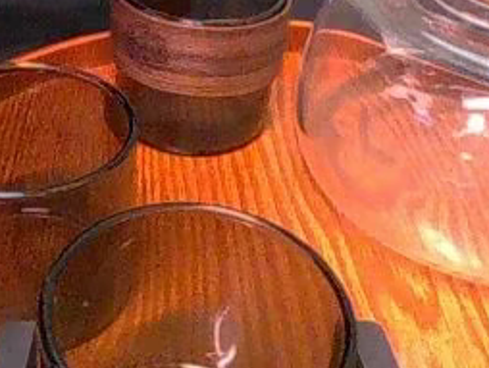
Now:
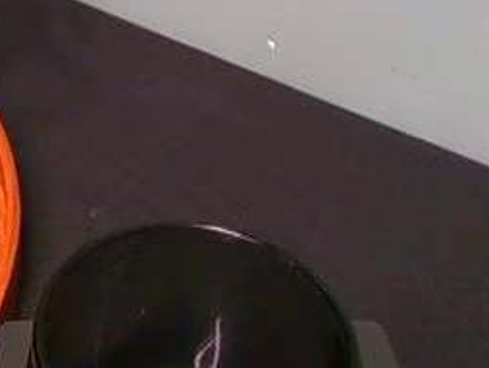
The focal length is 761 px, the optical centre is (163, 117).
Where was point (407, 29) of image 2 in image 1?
out of view
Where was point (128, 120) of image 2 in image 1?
out of view
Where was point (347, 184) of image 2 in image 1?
out of view
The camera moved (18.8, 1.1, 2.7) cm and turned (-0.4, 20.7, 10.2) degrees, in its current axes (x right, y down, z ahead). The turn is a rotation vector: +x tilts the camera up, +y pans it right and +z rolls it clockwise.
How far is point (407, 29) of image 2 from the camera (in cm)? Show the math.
Match in image 1: out of view, so can't triangulate
Depth ≈ 32.6 cm
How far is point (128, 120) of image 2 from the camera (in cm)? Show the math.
Match in image 1: out of view, so can't triangulate
Depth ≈ 33.2 cm
